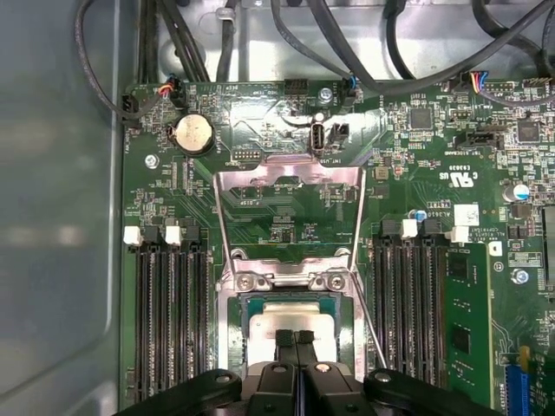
- measured depth of pixel (111, 298): 0.18 metres
- pixel (300, 269) camera depth: 0.18 metres
- pixel (16, 399) z distance from camera: 0.11 metres
- pixel (88, 145) camera depth: 0.16 metres
- depth at pixel (248, 289): 0.18 metres
- pixel (300, 324) depth value: 0.17 metres
